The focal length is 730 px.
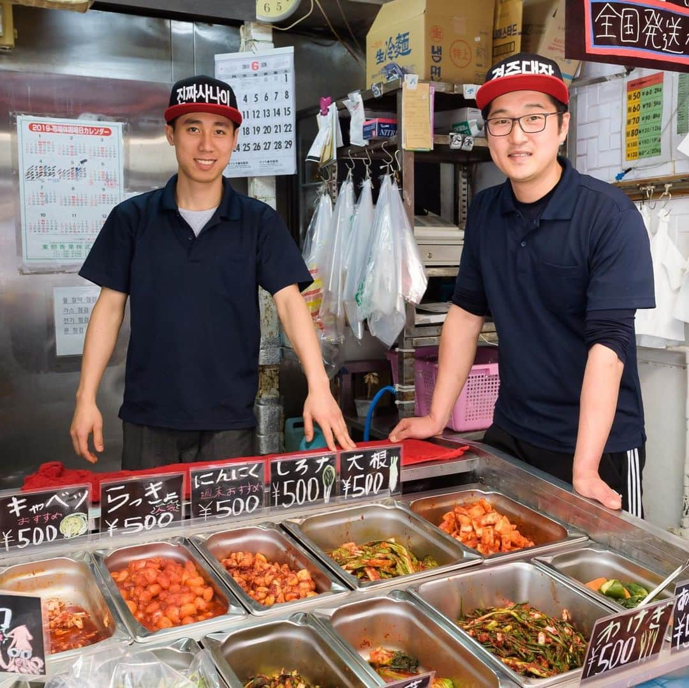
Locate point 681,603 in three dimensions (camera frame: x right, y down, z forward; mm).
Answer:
(583, 449, 1262)

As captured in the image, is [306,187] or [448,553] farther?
[306,187]

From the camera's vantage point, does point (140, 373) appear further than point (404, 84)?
No

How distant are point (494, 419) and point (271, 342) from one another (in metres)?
1.94

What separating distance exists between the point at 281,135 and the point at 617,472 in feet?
8.39

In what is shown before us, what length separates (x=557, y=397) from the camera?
2160 mm

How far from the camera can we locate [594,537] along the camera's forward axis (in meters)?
1.75

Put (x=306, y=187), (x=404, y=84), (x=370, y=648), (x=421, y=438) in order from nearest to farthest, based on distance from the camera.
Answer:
(x=370, y=648) → (x=421, y=438) → (x=404, y=84) → (x=306, y=187)

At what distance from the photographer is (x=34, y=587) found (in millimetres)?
1557

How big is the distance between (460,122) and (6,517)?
3.03m

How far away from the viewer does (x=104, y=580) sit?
1.51 m

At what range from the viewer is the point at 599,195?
208cm

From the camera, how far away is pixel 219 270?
259 centimetres

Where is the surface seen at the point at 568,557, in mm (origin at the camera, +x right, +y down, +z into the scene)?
(512, 489, 1671)

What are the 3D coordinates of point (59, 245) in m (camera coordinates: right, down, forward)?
(-1.54, -0.53, 3.94)

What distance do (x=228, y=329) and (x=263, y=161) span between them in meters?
1.61

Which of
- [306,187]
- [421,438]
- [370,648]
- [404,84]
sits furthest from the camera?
[306,187]

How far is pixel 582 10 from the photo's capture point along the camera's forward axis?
226cm

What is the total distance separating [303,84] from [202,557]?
350 centimetres

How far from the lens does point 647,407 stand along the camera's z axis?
3.80 metres

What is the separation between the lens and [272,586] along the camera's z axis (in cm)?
156

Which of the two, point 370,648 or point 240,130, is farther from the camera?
point 240,130

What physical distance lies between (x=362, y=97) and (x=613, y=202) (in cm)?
200
